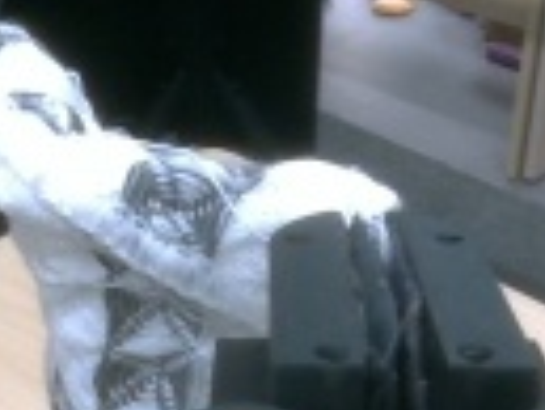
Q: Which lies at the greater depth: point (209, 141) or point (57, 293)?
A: point (209, 141)
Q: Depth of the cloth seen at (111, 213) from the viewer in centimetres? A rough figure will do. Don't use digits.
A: twelve centimetres
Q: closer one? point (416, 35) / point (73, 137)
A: point (73, 137)
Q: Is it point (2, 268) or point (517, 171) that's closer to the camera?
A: point (2, 268)
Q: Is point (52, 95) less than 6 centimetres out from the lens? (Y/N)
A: N
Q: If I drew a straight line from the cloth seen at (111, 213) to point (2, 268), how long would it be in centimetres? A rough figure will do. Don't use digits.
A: fifty-four centimetres
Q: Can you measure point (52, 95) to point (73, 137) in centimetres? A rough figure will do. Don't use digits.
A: two centimetres
